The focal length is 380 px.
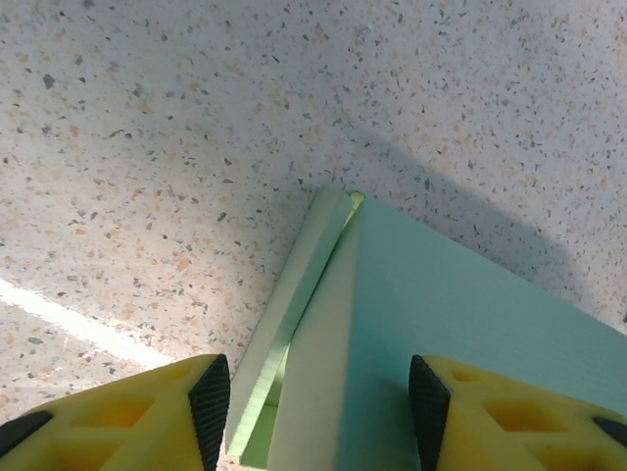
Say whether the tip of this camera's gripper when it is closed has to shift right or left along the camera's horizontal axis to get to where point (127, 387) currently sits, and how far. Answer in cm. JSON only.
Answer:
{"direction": "left", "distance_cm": 3.6}

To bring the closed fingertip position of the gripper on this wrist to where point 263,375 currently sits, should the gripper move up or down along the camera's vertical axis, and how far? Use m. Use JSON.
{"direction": "down", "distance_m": 0.020}

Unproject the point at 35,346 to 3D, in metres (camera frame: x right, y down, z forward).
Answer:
(-0.104, 0.042, 0.141)

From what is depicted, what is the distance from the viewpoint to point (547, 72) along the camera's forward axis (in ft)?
0.629

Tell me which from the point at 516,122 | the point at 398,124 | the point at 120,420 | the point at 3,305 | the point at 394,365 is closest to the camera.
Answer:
the point at 120,420

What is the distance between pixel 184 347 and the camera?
160 mm

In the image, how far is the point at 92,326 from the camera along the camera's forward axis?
0.479 ft

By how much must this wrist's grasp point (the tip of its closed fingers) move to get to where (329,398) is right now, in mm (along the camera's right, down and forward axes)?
(3, 10, 10)

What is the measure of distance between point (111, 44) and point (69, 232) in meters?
0.067

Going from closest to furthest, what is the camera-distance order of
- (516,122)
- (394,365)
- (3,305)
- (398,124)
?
1. (394,365)
2. (3,305)
3. (398,124)
4. (516,122)

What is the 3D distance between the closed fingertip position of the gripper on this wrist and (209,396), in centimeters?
2.7

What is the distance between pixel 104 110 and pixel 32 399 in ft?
0.369

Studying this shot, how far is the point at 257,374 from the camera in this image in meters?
0.148

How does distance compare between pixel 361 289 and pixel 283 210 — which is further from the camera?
pixel 283 210

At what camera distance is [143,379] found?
0.074 meters

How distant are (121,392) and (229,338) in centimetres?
9.7

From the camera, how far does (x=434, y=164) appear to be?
181 millimetres

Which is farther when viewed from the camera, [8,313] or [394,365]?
[8,313]

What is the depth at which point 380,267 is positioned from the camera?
0.455ft

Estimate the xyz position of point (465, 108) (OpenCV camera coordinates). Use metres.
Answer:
(0.073, -0.060, 0.181)

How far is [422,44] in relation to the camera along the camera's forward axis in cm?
16.7

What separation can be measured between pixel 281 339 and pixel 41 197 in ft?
0.327

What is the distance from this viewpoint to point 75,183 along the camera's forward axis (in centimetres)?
13.4

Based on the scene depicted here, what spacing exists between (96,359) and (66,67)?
0.353 ft

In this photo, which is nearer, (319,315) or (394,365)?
(394,365)

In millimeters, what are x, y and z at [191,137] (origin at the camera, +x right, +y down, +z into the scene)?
(-46, -37, 144)

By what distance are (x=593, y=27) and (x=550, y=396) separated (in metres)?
0.213
